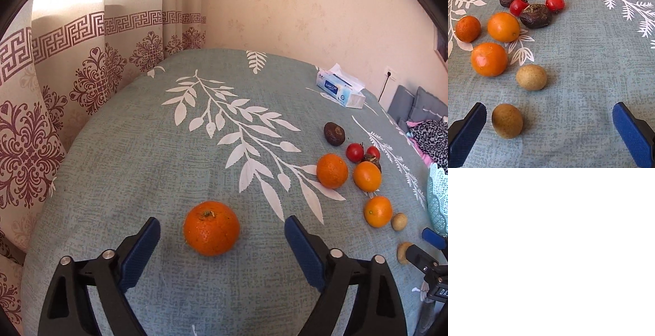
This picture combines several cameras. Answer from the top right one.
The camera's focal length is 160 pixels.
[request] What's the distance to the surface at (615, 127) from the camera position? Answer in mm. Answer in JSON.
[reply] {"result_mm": 118}
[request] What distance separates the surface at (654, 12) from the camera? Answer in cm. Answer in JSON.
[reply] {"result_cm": 18.4}
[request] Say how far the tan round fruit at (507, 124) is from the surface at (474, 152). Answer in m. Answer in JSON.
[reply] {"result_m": 0.048}
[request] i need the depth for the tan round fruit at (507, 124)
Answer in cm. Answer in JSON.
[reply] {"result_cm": 11.1}
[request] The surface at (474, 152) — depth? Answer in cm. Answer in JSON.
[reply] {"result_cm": 11.9}
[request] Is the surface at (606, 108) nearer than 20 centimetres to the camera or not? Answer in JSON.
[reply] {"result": true}
